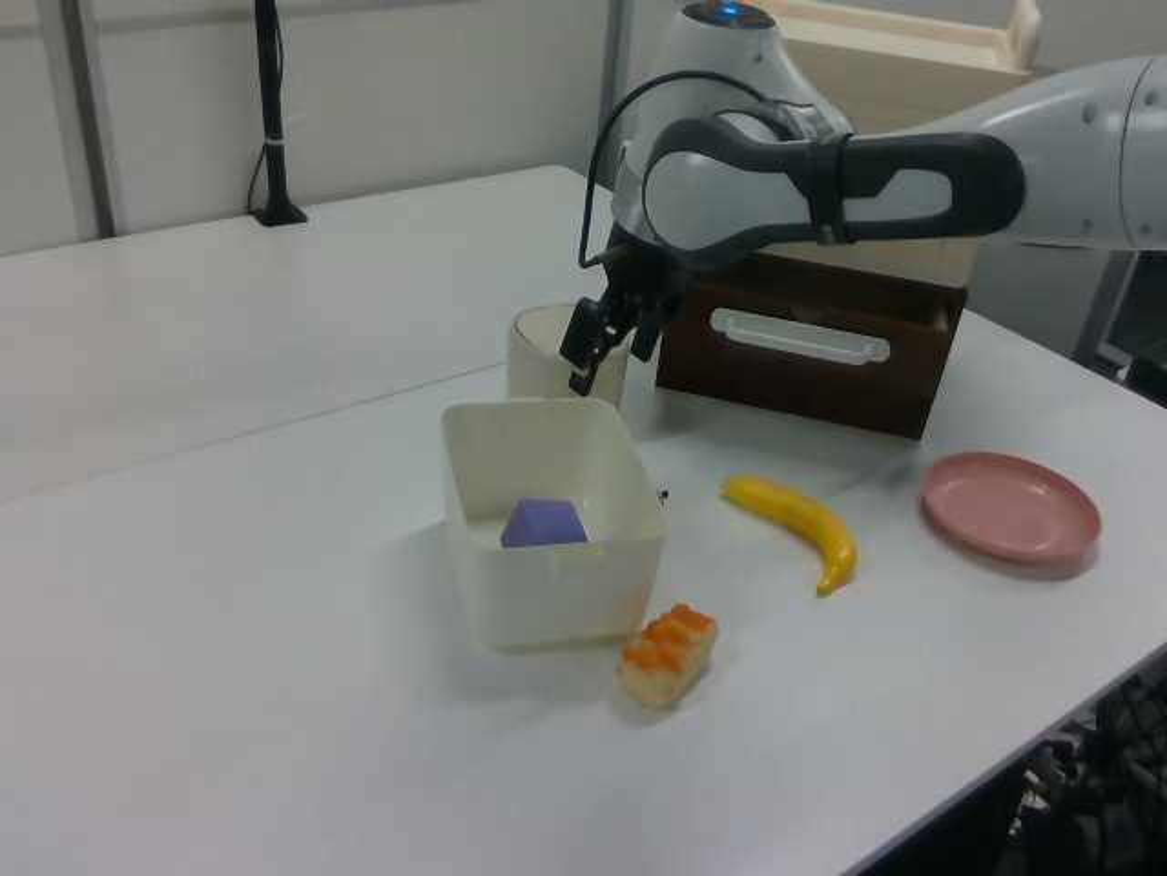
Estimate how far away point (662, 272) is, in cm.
91.9
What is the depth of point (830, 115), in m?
0.795
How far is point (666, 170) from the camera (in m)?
0.739
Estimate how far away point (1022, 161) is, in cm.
63.0
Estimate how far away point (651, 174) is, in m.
0.751
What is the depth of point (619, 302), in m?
0.943
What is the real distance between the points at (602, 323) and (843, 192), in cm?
29.7
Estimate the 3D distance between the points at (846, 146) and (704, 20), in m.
0.180
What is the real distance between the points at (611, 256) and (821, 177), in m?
0.276
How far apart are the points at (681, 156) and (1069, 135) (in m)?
0.236
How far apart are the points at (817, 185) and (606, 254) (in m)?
0.283
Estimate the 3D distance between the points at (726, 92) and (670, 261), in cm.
15.4
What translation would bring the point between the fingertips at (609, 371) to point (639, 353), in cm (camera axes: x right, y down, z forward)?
2.9, -1.9, 2.6
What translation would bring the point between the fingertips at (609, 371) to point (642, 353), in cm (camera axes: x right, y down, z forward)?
3.2, -1.9, 2.3
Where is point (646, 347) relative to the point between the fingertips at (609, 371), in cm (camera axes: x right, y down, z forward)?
3.5, -2.4, 1.7
